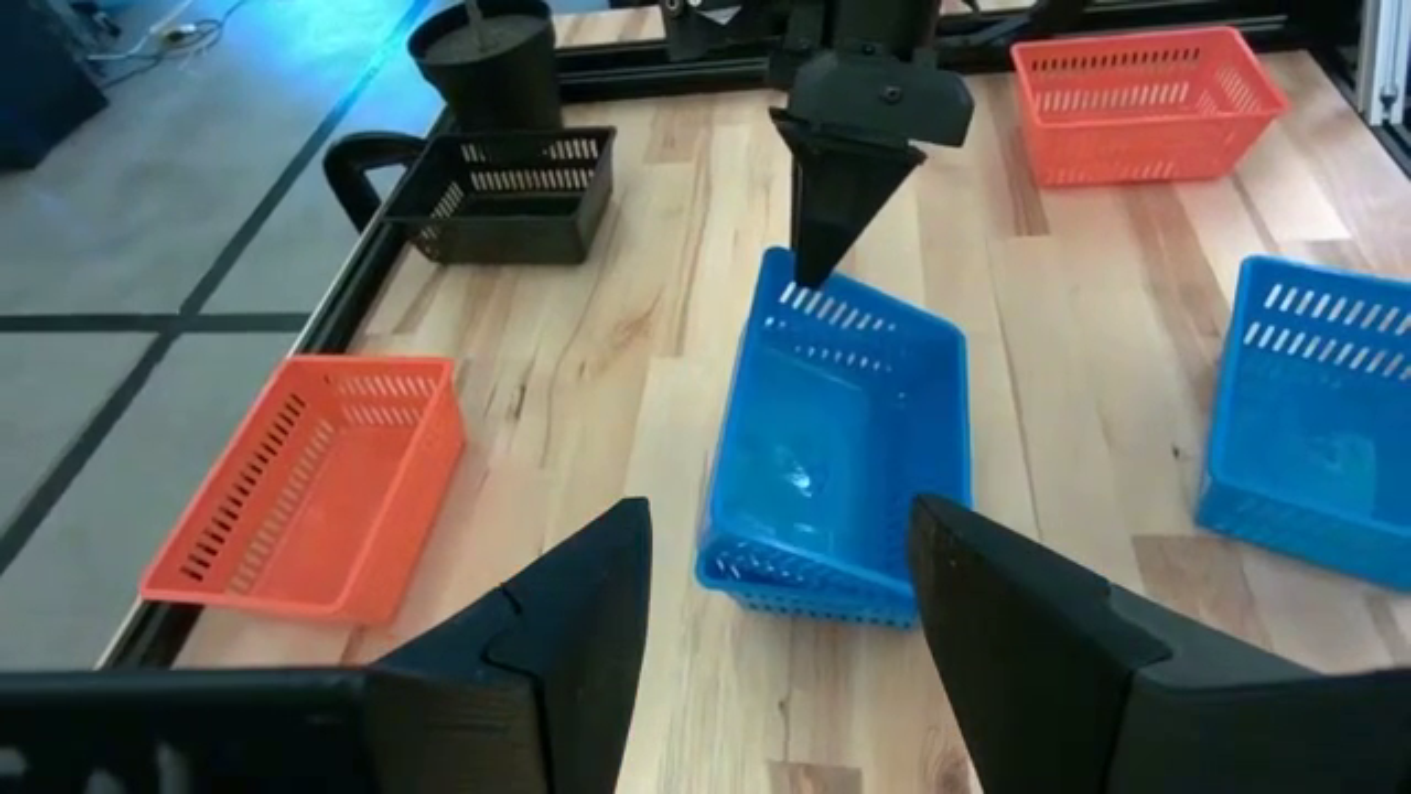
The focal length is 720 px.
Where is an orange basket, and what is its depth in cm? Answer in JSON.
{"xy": [296, 541], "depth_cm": 40.6}
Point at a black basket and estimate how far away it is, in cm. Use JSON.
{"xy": [501, 195], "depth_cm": 59.3}
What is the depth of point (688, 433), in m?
0.424
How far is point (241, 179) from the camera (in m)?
2.338
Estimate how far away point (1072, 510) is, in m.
0.362
